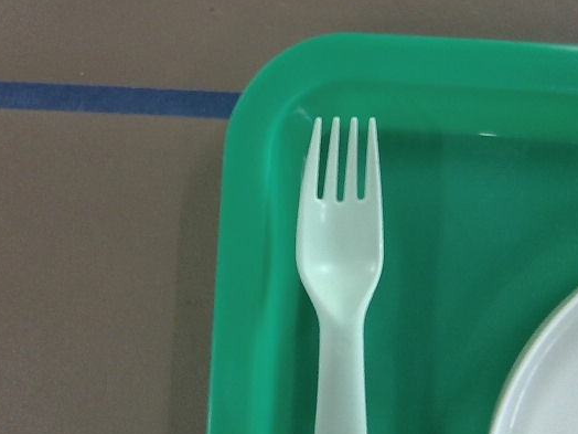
Prompt: How far are the spot at 417,429 and the pale plastic fork seen at 341,270 from each other?
(A) 74 mm (B) 24 mm (C) 42 mm
Response: A

Prompt: dist the spot at 415,253 to the spot at 28,282?
(A) 142 mm (B) 358 mm (C) 226 mm (D) 569 mm
Response: A

Prompt: nearer the camera? the pale plastic fork seen at 341,270 or the spot at 64,289
(A) the pale plastic fork seen at 341,270 (B) the spot at 64,289
Response: A

Prompt: Give me the range from the camera to the spot at 114,392.
(A) 397 mm (B) 192 mm
Response: B

Prompt: Along the viewing direction, how far away is the spot at 132,135?
(A) 187 mm (B) 347 mm
Response: A

Prompt: please estimate depth for the spot at 312,239
(A) 94 mm (B) 159 mm (C) 56 mm
Response: B

